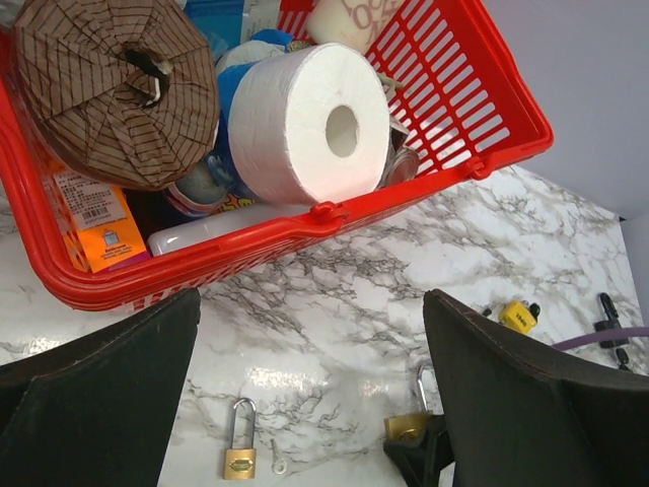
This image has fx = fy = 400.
- what's the side-to-side gap from the fingers to the yellow padlock located at column 239, row 459
(A) left by 0.078 m
(B) right by 0.078 m
- (A)
- Horizontally speaking, is the small key located at column 280, row 464 right of the tool tip?
(A) Yes
(B) No
- (B)
- From the wrist camera view, how far is the basket located at column 477, row 121 from the fingertips?
(A) 0.398 m
(B) 0.826 m
(C) 1.715 m
- (A)
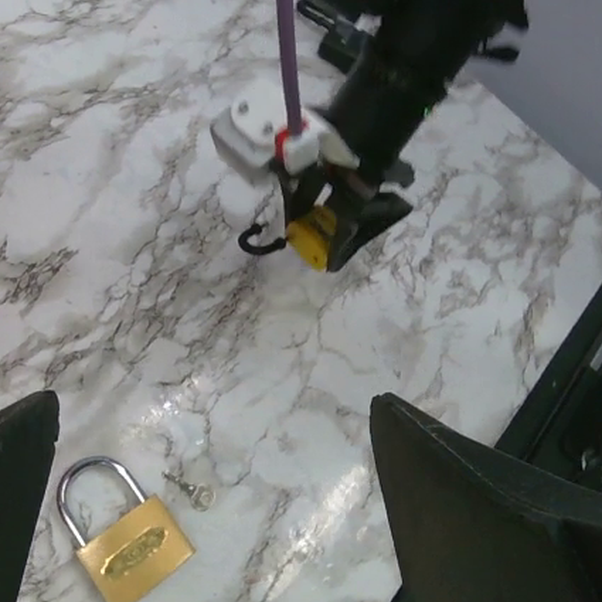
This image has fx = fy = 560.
- what's the side-to-side gap from the fingers to the key located at column 201, row 497
(Unit: metres)
- Left by 0.019 m.
- Horizontally speaking, is the brass padlock located at column 145, row 544 right of the tool tip?
(A) Yes
(B) No
- (B)
